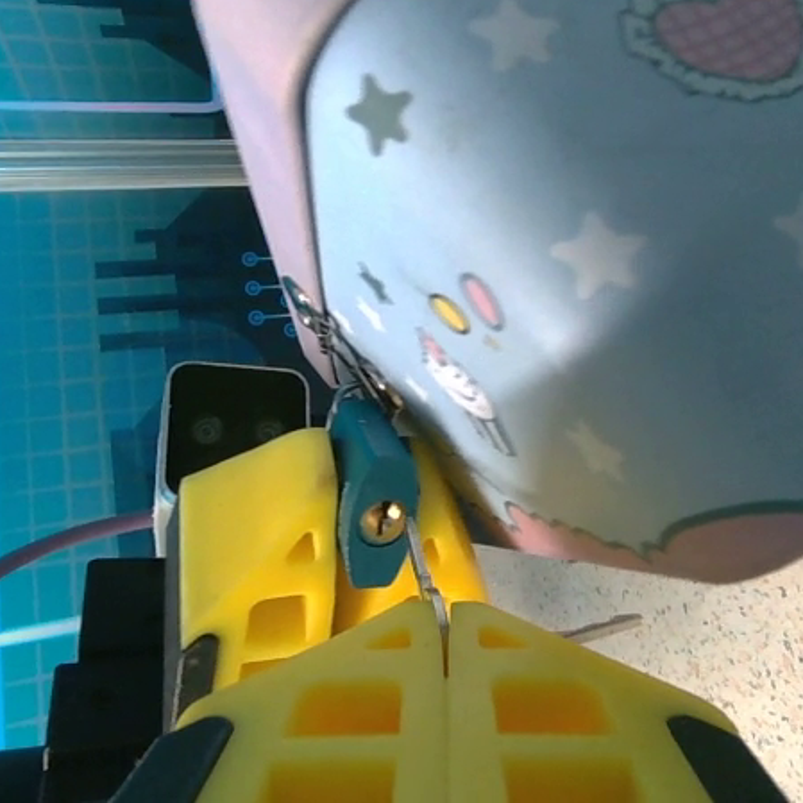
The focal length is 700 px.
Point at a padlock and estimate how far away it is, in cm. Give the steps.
Position in the image: (367, 483)
Edges: (368, 399), (386, 585)
Apparent size = √((386 − 368)² + (585 − 399)²) = 187 px
True size ≈ 3.2 cm
Depth = focal length × true size / apparent size = 700 × 3.2 / 187 = 12.0 cm
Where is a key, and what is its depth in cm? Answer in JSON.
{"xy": [421, 571], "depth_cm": 11.5}
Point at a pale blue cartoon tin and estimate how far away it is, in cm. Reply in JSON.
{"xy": [667, 267], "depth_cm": 5.1}
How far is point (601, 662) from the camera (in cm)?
7.3
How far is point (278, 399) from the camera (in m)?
0.215
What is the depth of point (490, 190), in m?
0.056
